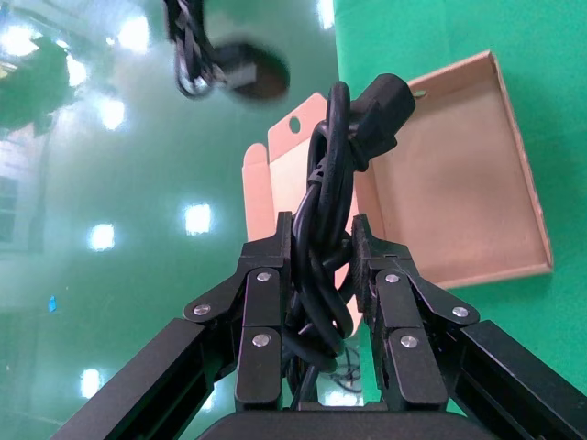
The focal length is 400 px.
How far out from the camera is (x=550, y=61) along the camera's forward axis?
0.427m

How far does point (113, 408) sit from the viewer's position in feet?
0.256

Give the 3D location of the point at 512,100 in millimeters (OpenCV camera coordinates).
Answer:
(245, -134, 442)

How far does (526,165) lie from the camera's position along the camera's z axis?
0.402 meters

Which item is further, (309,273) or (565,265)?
(565,265)

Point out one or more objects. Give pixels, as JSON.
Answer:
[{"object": "power cord", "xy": [323, 197]}, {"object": "dark oval mouse", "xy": [258, 74]}]

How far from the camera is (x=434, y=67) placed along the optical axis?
495 millimetres

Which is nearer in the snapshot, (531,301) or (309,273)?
(309,273)

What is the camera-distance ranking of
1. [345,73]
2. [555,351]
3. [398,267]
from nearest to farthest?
[398,267] → [555,351] → [345,73]

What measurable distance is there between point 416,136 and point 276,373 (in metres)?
0.454

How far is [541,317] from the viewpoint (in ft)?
1.316

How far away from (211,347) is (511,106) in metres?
0.416

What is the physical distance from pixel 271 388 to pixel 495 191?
0.428m

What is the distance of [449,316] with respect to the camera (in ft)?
0.345

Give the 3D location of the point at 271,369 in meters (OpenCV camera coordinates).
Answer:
(-0.005, 0.033, 0.086)

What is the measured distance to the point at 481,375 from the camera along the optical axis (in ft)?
0.315

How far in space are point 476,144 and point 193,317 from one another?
0.436 m

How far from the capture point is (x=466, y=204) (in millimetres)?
452
